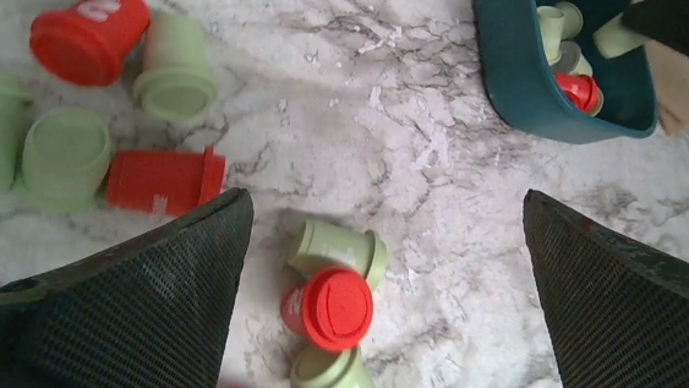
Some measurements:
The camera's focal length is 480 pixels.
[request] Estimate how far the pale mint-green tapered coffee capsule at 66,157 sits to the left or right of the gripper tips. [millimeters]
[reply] Just about 109mm to the left.
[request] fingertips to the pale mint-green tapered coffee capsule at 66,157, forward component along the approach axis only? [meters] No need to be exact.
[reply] Roughly 0.02m.
